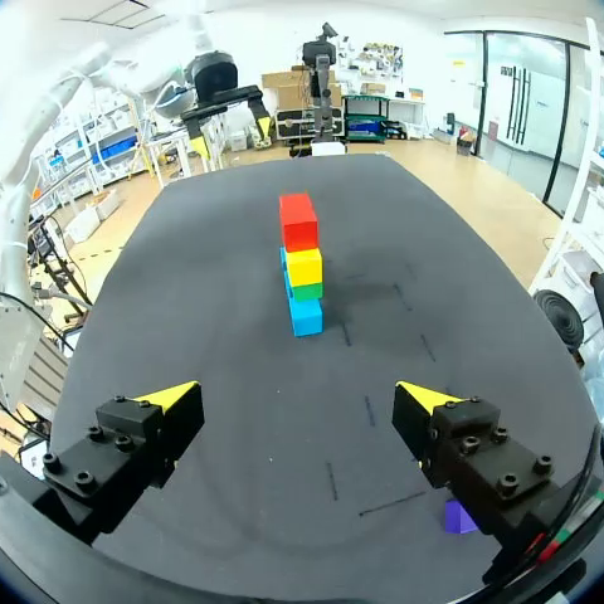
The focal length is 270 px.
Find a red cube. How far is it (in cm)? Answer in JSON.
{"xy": [297, 217], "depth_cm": 22.6}
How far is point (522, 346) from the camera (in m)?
0.242
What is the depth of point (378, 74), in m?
3.158
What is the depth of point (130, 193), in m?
2.807
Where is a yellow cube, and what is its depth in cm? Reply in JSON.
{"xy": [303, 263], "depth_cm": 23.4}
